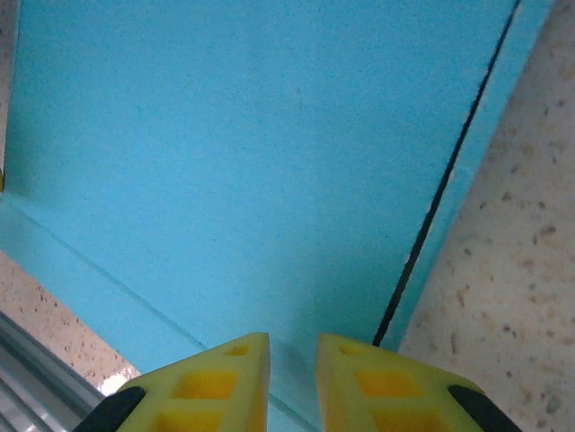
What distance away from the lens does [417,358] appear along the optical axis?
109 millimetres

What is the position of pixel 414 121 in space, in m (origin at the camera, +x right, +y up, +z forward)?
(0.033, 0.026, 0.091)

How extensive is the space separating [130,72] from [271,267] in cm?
9.6

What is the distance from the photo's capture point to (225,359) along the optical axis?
74mm

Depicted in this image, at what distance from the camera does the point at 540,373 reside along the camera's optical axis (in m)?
0.093

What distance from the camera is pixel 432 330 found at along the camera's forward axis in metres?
0.106

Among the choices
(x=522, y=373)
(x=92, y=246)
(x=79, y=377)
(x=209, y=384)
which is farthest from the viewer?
(x=79, y=377)

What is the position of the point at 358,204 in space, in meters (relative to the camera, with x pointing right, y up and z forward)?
(0.019, 0.004, 0.097)

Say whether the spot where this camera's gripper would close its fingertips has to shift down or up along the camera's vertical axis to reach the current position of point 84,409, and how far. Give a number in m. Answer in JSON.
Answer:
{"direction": "down", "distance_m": 0.091}

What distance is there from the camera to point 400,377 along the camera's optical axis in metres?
0.070

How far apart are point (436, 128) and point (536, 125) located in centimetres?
2.6

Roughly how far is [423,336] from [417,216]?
40 millimetres

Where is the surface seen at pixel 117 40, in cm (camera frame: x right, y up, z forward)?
(-6.9, 7.2, 14.0)

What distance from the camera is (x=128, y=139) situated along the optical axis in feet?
0.450

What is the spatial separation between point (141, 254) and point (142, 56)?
7.6cm

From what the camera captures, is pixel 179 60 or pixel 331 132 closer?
pixel 331 132

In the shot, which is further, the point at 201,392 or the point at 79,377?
the point at 79,377

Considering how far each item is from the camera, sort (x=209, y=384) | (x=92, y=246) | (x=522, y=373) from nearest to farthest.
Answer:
1. (x=209, y=384)
2. (x=522, y=373)
3. (x=92, y=246)

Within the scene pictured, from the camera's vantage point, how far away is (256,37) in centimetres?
10.9

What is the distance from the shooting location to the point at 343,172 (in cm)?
9.8

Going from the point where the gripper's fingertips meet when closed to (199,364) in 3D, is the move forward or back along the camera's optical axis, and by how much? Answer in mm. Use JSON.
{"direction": "back", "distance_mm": 21}

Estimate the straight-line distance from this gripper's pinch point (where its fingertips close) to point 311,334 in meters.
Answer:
0.013

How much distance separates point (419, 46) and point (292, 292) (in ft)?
0.248

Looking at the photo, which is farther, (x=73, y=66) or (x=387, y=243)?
(x=73, y=66)

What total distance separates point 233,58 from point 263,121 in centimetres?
2.5

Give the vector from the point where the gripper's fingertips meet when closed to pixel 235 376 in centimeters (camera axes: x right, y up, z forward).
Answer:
(-1.2, 0.4, -2.4)

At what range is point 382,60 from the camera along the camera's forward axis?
9.3 centimetres
